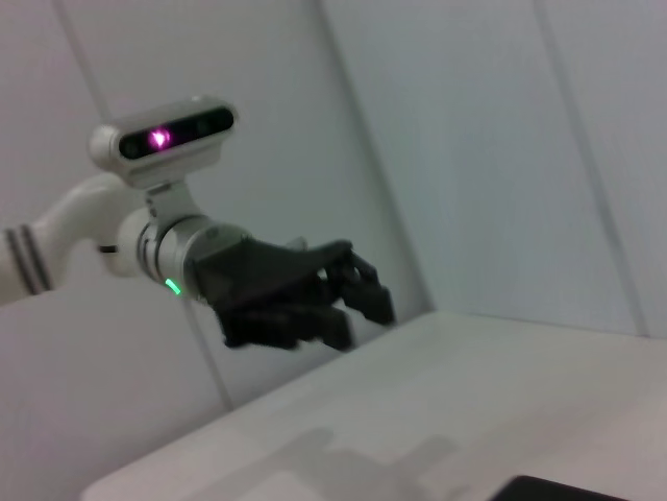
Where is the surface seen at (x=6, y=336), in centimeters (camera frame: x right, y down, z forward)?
(-41.9, 10.5, 80.0)

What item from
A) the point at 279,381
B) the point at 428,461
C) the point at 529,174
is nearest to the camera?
the point at 428,461

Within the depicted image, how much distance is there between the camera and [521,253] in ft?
2.502

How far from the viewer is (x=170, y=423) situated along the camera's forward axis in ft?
2.854

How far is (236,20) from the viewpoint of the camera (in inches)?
37.24

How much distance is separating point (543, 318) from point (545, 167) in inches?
7.56

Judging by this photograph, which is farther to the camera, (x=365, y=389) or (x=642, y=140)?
(x=365, y=389)

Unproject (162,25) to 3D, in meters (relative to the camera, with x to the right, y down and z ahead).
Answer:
(-0.254, -0.323, 0.906)

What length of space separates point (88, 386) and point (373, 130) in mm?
540

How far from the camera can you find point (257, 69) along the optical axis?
95.8cm

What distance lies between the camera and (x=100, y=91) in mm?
874

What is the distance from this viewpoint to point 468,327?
2.728 ft

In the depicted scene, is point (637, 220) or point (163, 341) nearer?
point (637, 220)

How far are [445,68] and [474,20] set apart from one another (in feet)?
0.255

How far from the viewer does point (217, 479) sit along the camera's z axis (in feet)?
2.077

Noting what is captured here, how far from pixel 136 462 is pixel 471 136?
566 mm

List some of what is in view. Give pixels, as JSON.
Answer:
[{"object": "black glasses case", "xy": [563, 488]}]

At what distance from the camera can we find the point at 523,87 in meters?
0.677
